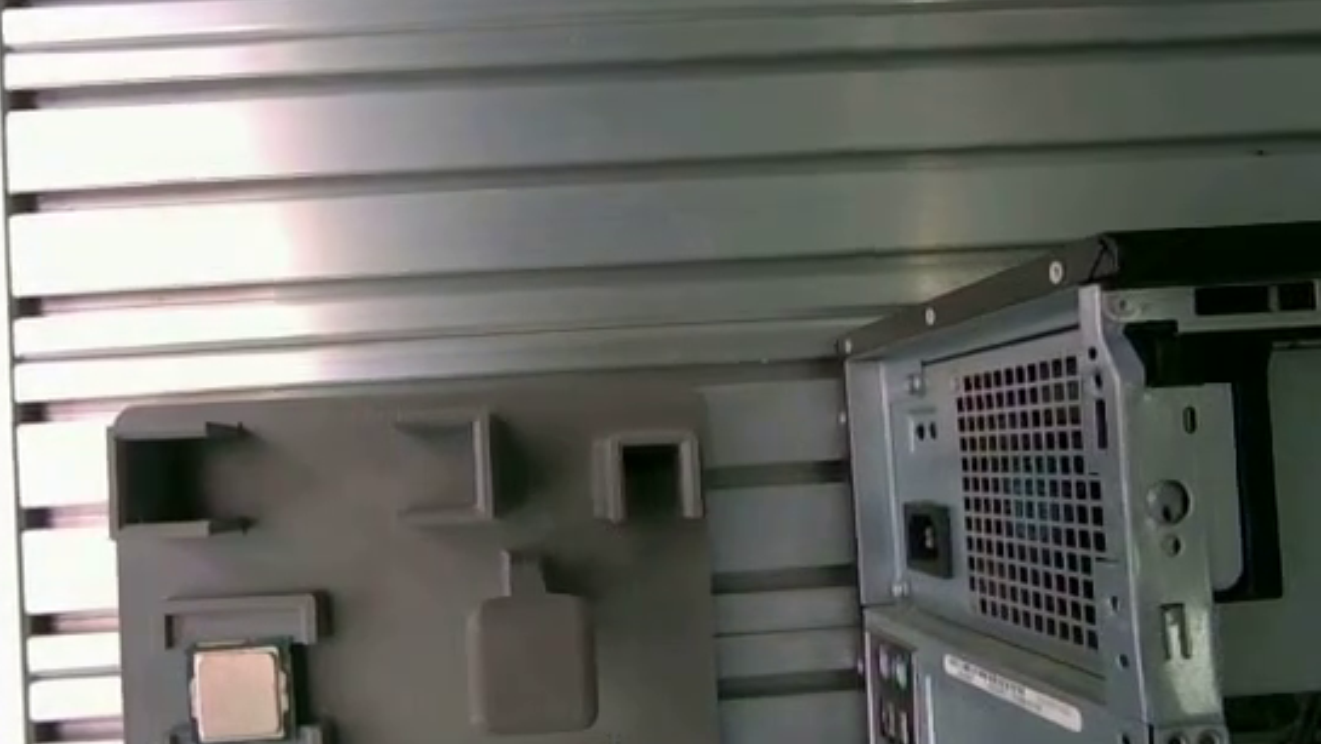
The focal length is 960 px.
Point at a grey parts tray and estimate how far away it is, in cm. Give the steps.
Pixel: (403, 604)
Opposite edges: (123, 685), (714, 652)
Size in the image = √((714 - 123)² + (685 - 652)²) = 592 px
Real size ≈ 22.0 cm
Distance from the camera = focal length · real size / size in the image = 960 · 22.0 / 592 = 35.7 cm
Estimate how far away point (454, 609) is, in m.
0.357
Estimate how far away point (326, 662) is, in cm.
35.4
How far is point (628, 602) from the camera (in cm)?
35.9
